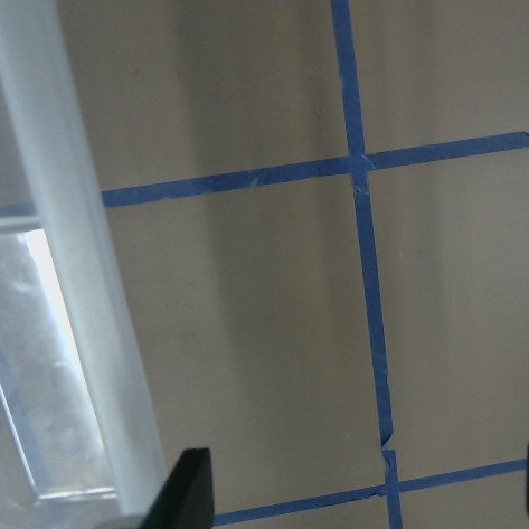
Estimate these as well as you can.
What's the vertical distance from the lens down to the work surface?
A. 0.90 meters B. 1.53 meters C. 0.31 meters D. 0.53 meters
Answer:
C.
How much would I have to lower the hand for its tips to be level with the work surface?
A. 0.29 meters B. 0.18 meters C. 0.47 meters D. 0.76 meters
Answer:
B.
